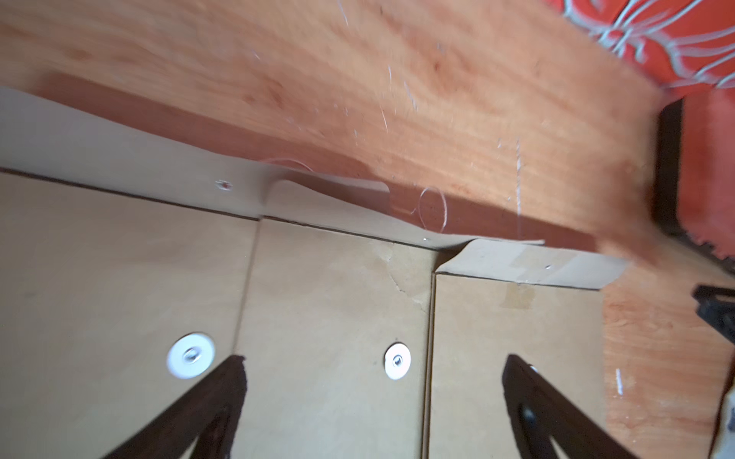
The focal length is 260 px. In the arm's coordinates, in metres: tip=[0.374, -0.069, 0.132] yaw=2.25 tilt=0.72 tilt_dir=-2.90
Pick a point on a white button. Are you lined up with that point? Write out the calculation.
White button: pixel (396, 354)
Spot straight below the gripper: (322, 318)
Error right in the picture ≈ 0.062 m
Error up in the picture ≈ -0.031 m
Picture right, in the arm's axes = (cos(yaw), sin(yaw)) = (cos(2.25), sin(2.25)) = (-0.628, 0.778)
Picture up, in the arm's axes = (-sin(yaw), cos(yaw)) = (-0.778, -0.628)
Move = error right · picture right + error up · picture up = 0.062 · (-0.628, 0.778) + (-0.031) · (-0.778, -0.628) = (-0.015, 0.068) m
Goal = tip + move = (0.374, -0.069) + (-0.015, 0.068) = (0.359, -0.001) m
Distance to move = √((-0.015)² + 0.068²) = 0.070 m
Lined up (within 0.02 m)? 0.070 ≥ 0.02, so no
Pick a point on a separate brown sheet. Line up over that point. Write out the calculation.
Separate brown sheet: pixel (340, 290)
Spot straight below the gripper: (322, 318)
Error right in the picture ≈ 0.014 m
Error up in the picture ≈ 0.019 m
Picture right, in the arm's axes = (cos(yaw), sin(yaw)) = (cos(2.25), sin(2.25)) = (-0.628, 0.778)
Picture up, in the arm's axes = (-sin(yaw), cos(yaw)) = (-0.778, -0.628)
Move = error right · picture right + error up · picture up = 0.014 · (-0.628, 0.778) + 0.019 · (-0.778, -0.628) = (-0.024, -0.001) m
Goal = tip + move = (0.374, -0.069) + (-0.024, -0.001) = (0.350, -0.070) m
Distance to move = √((-0.024)² + (-0.001)²) = 0.024 m
Lined up before the move (within 0.02 m)? 0.024 ≥ 0.02, so no
